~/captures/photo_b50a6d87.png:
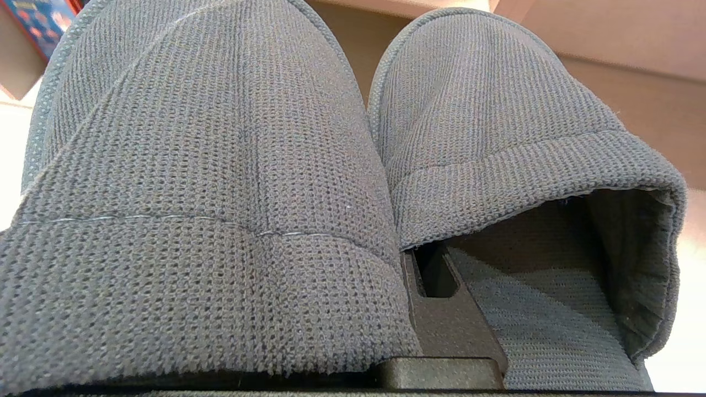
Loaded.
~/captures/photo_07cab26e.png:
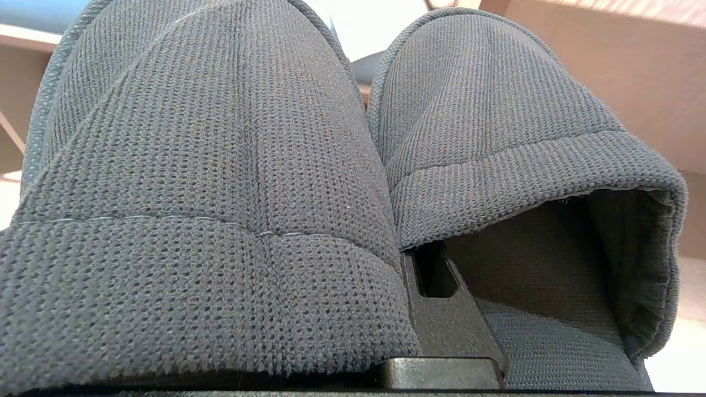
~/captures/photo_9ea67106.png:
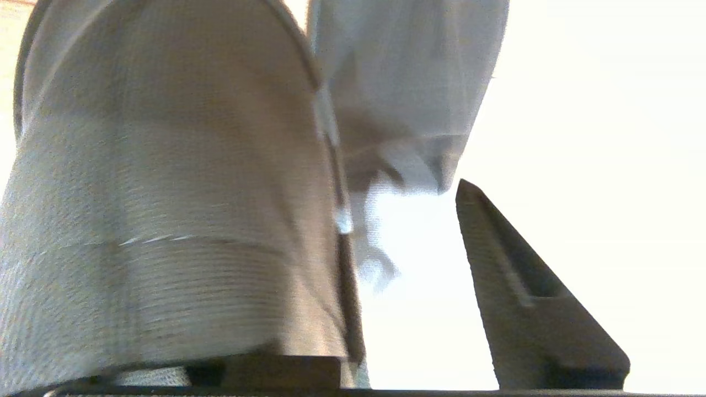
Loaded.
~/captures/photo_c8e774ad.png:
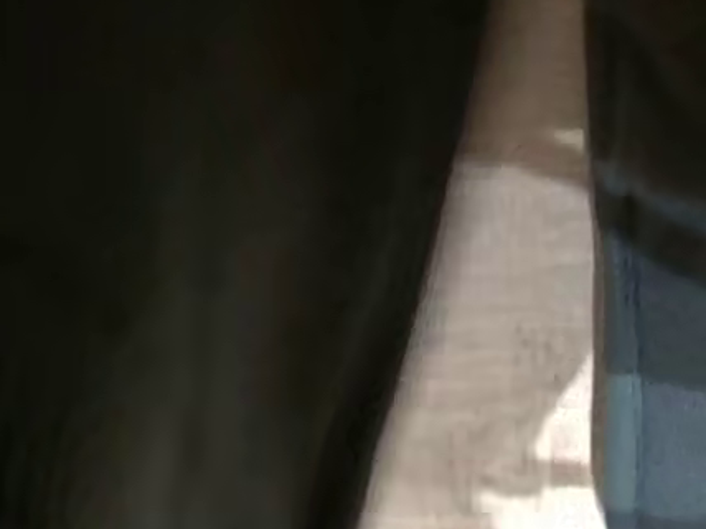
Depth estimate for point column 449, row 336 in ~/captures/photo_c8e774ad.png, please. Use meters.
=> 0.207 meters
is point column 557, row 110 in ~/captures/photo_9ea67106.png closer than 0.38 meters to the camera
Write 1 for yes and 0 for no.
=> 1
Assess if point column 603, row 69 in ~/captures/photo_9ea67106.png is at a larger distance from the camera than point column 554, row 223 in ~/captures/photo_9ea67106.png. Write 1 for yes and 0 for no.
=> 0
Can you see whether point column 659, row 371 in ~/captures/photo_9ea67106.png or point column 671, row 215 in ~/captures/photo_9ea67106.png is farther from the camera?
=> point column 659, row 371 in ~/captures/photo_9ea67106.png
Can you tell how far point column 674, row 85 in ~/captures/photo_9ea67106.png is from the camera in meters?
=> 0.223 meters
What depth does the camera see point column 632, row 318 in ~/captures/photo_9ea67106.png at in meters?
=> 0.291 meters
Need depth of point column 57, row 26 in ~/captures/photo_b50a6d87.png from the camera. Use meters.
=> 0.658 meters
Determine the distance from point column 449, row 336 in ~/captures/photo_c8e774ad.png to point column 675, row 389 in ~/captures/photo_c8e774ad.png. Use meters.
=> 0.045 meters
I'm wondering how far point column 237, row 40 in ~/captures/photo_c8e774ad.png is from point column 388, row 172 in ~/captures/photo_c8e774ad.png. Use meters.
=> 0.034 meters
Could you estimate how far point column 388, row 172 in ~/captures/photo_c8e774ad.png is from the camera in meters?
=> 0.166 meters
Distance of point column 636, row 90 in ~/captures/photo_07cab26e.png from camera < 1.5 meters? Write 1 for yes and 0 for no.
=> 1
